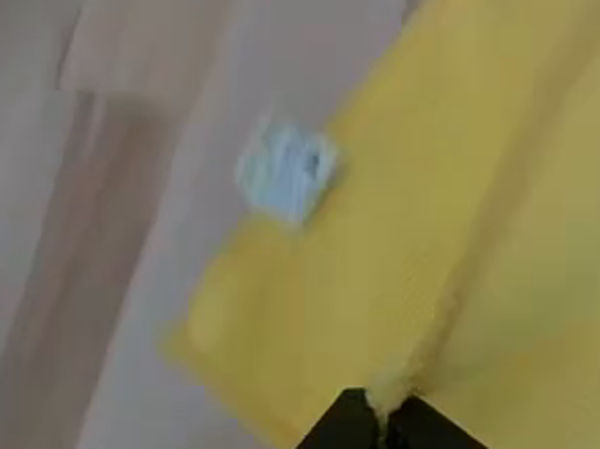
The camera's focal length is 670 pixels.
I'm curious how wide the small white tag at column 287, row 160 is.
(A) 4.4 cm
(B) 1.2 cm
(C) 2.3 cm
(C)
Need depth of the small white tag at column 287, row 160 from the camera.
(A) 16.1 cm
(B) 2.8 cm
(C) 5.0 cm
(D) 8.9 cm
(A)
